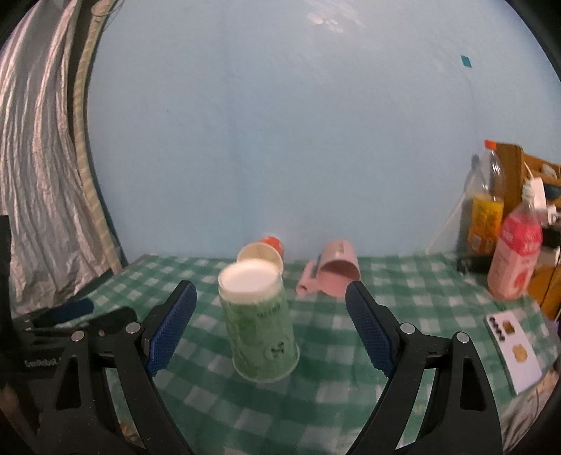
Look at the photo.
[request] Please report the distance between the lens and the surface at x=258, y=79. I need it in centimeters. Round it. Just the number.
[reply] 37
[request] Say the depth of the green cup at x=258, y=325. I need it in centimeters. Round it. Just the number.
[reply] 18
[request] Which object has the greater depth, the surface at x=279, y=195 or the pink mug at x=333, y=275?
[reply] surface at x=279, y=195
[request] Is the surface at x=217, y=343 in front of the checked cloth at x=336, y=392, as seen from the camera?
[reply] No
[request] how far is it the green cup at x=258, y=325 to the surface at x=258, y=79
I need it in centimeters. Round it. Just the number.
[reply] 43
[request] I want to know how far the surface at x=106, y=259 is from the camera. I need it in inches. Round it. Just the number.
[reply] 23
